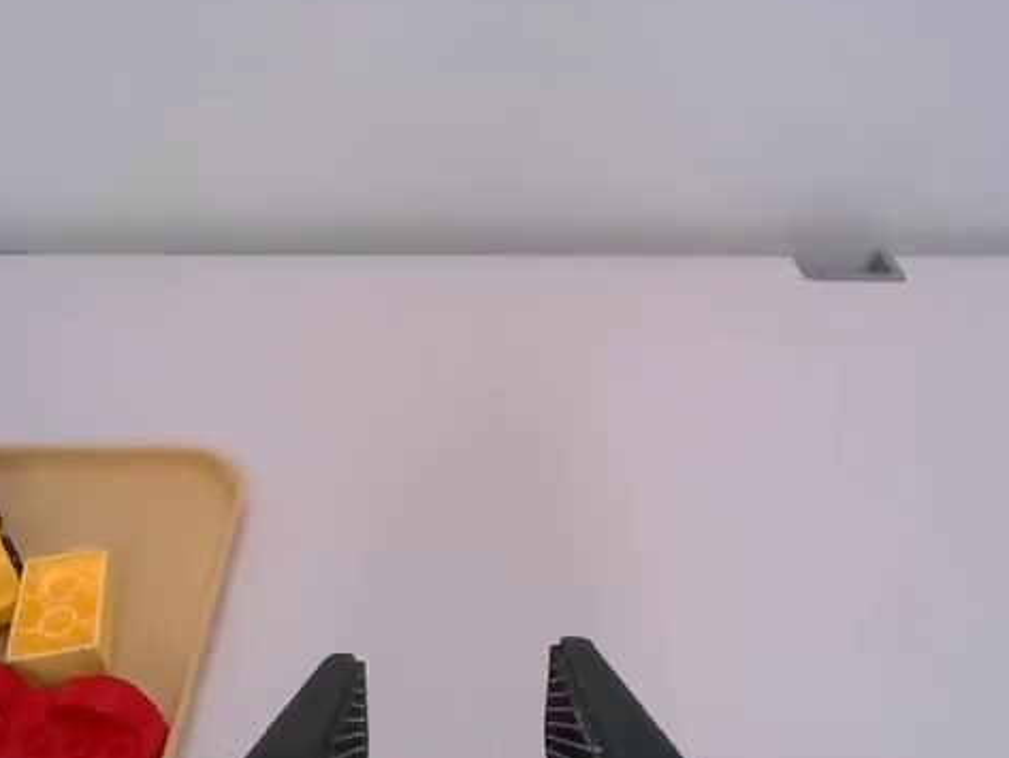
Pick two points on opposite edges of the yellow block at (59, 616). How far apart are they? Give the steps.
True size ≈ 3.5 cm
Edges: (13, 616), (109, 616)
Apparent size = 109 − 13 = 96 px
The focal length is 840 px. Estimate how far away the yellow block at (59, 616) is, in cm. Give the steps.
Depth = focal length × true size ÷ apparent size = 840 × 3.5 ÷ 96 = 30.6 cm
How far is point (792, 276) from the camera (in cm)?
54.0
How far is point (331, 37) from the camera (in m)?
0.501
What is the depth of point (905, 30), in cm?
49.1
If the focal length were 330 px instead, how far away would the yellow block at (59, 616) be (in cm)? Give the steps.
Depth = focal length × true size ÷ apparent size = 330 × 3.5 ÷ 96 = 12.0 cm
